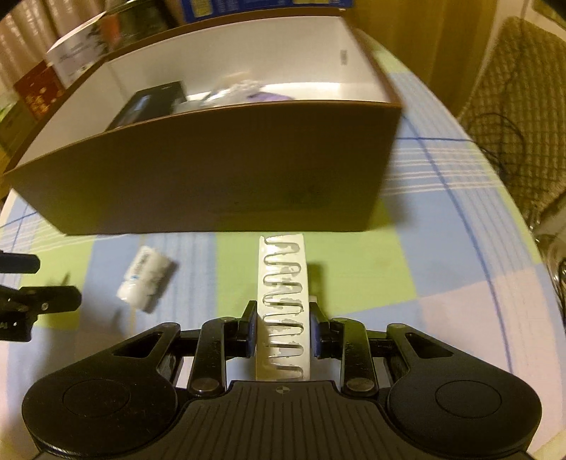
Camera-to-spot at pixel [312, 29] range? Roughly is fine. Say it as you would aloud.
two hundred forty-four millimetres
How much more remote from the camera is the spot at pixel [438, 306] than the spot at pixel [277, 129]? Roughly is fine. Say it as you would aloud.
forty-seven millimetres
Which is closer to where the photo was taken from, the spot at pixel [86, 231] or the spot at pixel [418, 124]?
the spot at pixel [86, 231]
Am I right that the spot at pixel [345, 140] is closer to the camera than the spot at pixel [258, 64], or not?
yes
